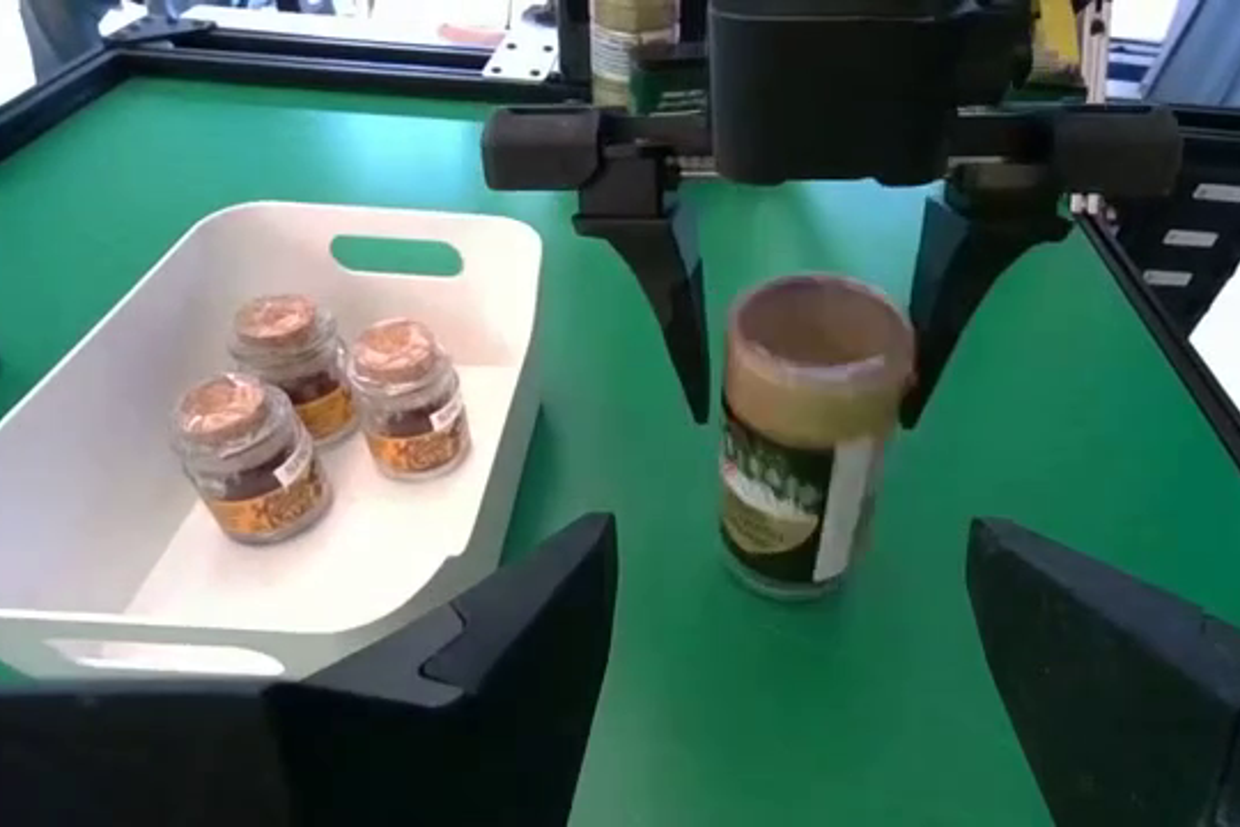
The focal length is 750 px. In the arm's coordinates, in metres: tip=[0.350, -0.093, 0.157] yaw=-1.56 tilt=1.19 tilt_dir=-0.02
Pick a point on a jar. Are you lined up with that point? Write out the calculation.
Jar: pixel (809, 469)
Where the gripper would land if it went straight down: below the picture
Gap right in the picture: about 0.027 m
Gap up in the picture: about 0.092 m
Picture right, in the arm's axes = (cos(yaw), sin(yaw)) = (cos(-1.56), sin(-1.56)) = (0.011, -1.000)
Picture up, in the arm's axes = (-sin(yaw), cos(yaw)) = (1.000, 0.011)
Move = gap right * picture right + gap up * picture up = 0.027 * (0.011, -1.000) + 0.092 * (1.000, 0.011) = (0.092, -0.026) m
Target = tip + move = (0.350, -0.093) + (0.092, -0.026) = (0.442, -0.119) m
Length of the move = sqrt(0.092^2 + (-0.026)^2) = 0.096 m
Lined up (within 0.02 m)? 0.096 >= 0.02, so no
